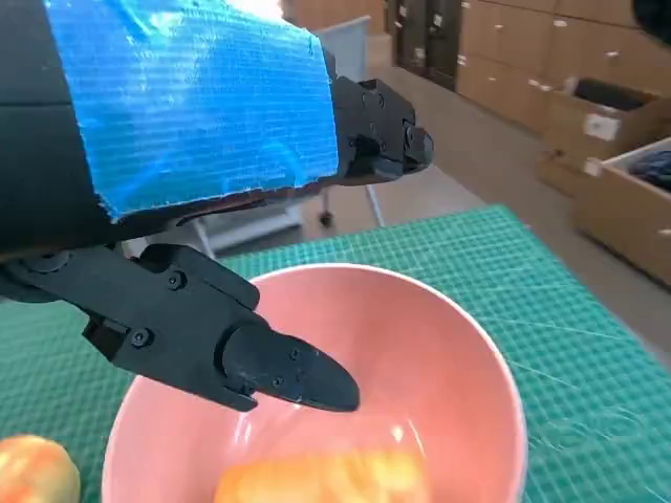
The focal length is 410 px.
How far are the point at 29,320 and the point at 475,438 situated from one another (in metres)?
0.43

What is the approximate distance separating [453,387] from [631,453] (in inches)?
4.96

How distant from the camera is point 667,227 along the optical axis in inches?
48.71

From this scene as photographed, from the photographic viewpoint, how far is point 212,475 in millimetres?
240

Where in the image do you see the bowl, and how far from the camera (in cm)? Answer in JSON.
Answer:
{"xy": [451, 357], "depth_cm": 24.9}

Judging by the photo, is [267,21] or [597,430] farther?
[597,430]

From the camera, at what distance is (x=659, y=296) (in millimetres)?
1270

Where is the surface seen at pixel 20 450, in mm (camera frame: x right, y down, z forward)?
(-192, 120, 250)

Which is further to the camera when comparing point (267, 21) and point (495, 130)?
point (495, 130)

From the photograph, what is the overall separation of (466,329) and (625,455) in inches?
5.38

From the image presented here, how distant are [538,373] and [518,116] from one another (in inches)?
84.67

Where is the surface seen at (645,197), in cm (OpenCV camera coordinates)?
(97.0, -17.7, 126.9)

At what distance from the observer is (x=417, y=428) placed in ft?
0.86

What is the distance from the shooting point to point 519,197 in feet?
5.65

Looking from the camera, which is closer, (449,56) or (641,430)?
(641,430)

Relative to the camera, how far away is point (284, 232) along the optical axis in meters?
1.69

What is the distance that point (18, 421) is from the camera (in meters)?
0.32

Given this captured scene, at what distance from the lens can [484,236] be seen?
443 millimetres
